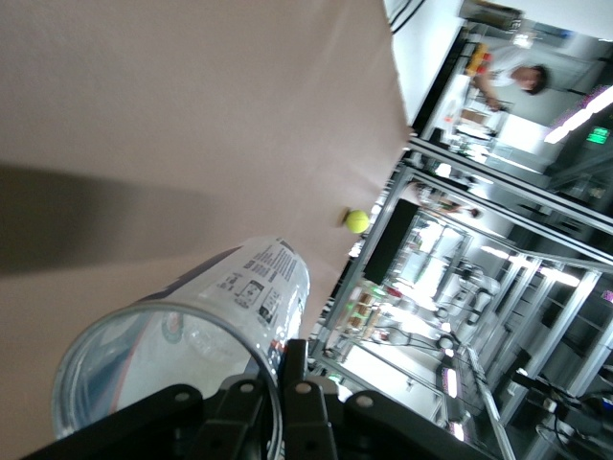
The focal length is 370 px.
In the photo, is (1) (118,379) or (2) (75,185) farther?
(2) (75,185)

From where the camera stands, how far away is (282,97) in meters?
0.453

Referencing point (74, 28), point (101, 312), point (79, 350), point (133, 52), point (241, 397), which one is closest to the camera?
point (241, 397)

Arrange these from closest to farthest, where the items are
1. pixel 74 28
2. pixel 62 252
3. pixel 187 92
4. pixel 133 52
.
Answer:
1. pixel 74 28
2. pixel 133 52
3. pixel 62 252
4. pixel 187 92

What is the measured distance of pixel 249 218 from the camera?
52.7cm

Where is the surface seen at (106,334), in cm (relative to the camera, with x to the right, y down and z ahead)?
(-8.4, 4.2, 15.2)

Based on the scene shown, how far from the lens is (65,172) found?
0.810 ft

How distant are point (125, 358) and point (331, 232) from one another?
88.0 centimetres

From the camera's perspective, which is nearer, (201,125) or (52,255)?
(52,255)

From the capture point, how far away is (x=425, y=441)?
93 mm

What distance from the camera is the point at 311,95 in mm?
525

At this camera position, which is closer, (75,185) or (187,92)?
(75,185)

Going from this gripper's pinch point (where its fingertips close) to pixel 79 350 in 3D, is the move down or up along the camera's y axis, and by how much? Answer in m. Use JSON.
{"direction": "up", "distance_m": 0.020}

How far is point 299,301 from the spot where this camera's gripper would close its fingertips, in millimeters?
43

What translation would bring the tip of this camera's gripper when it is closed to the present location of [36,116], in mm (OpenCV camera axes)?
(-149, -131, 51)

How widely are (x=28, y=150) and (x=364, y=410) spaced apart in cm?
23.9

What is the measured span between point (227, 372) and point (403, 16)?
0.760 meters

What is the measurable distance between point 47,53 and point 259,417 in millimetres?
226

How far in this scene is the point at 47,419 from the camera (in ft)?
1.120

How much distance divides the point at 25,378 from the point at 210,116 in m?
0.270

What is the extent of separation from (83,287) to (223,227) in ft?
0.624

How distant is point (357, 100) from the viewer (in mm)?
708

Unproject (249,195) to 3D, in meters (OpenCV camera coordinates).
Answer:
(-0.080, -0.051, 0.497)

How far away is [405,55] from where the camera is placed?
2.824ft

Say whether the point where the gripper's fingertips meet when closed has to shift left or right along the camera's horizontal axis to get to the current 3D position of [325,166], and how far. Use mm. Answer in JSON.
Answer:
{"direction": "right", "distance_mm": 41}

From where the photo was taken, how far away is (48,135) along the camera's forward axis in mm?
227

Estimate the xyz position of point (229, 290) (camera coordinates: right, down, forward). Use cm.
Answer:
(-3.1, 2.2, 14.6)
